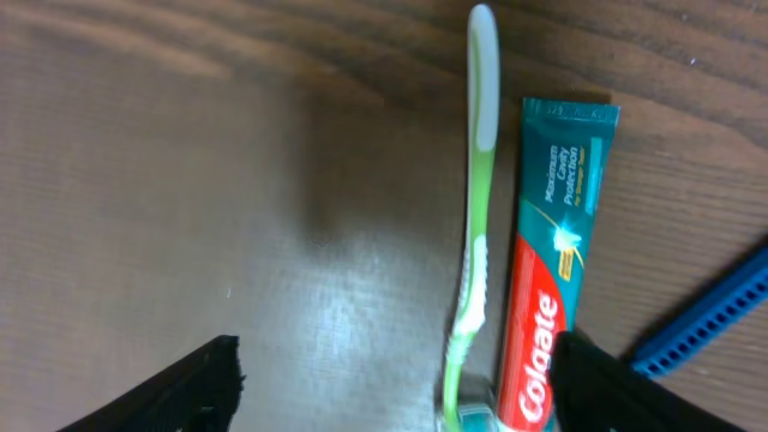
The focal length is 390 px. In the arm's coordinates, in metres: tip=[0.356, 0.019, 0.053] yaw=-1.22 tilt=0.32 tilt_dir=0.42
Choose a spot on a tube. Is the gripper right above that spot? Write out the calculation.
Tube: at (569, 127)
Going straight down, the gripper lands at: (387, 278)
Offset right in the image: about 0.064 m
Offset up in the image: about 0.060 m
Image right, in the arm's axes = (cos(yaw), sin(yaw)) = (cos(-1.22), sin(-1.22)) = (0.344, -0.939)
Image up, in the arm's axes = (-sin(yaw), cos(yaw)) = (0.939, 0.344)
Move = offset right * image right + offset up * image up = 0.064 * (0.344, -0.939) + 0.060 * (0.939, 0.344) = (0.078, -0.039) m
Goal = tip + move = (0.356, 0.019) + (0.078, -0.039) = (0.434, -0.020) m
Distance to move = sqrt(0.078^2 + (-0.039)^2) = 0.087 m
Lined up (within 0.02 m)? 0.087 >= 0.02, so no
